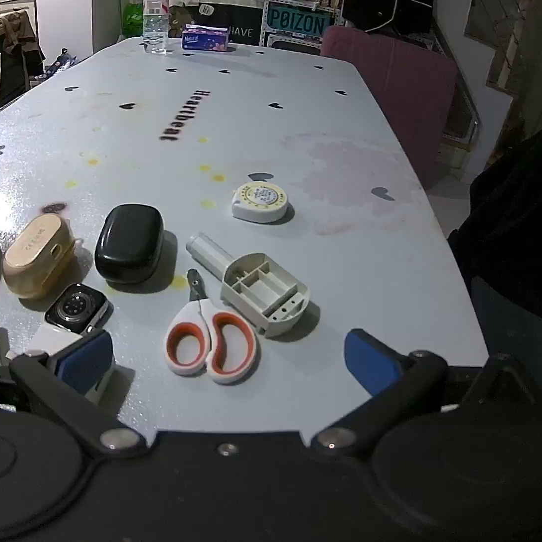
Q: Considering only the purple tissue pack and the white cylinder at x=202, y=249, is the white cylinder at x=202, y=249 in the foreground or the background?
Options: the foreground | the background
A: the foreground
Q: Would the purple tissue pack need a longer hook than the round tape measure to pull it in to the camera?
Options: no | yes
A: yes
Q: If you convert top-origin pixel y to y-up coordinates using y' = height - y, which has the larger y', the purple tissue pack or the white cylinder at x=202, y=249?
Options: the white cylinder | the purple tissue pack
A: the purple tissue pack
